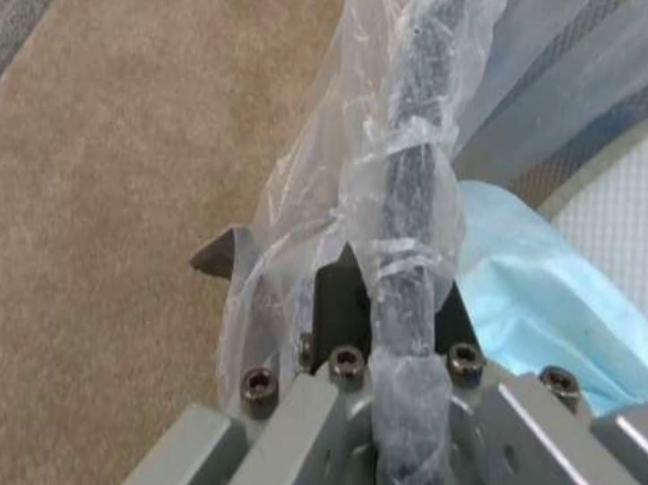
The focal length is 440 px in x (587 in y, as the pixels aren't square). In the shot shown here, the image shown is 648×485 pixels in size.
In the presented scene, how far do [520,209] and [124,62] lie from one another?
49.1cm

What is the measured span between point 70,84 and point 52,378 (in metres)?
0.26

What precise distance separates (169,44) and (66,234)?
0.23 m

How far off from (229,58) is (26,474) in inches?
15.80

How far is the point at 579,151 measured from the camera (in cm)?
18.6

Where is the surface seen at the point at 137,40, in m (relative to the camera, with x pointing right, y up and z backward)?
(-0.231, 0.187, -0.548)

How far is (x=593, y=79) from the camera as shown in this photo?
0.564 feet

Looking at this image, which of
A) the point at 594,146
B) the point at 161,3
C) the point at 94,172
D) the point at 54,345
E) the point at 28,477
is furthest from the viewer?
the point at 161,3

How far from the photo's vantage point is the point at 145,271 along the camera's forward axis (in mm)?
421

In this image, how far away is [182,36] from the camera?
1.858 ft

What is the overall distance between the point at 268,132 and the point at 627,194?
0.40m

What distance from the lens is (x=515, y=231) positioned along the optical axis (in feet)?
0.61

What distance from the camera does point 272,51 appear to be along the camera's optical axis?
1.915ft

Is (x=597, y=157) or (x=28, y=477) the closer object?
(x=597, y=157)

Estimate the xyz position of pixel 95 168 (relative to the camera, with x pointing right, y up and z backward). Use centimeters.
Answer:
(-23.7, 5.8, -46.0)

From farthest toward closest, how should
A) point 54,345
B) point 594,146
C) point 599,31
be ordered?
point 54,345 > point 594,146 > point 599,31

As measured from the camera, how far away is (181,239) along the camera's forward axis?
44.1 centimetres

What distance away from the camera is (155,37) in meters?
0.56

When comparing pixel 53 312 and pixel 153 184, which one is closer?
pixel 53 312

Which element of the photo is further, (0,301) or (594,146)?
(0,301)

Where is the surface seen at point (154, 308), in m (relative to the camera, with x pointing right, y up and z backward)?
(-0.157, -0.046, -0.407)

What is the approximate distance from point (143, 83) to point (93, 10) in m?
0.12

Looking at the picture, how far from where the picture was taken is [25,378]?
0.36 metres
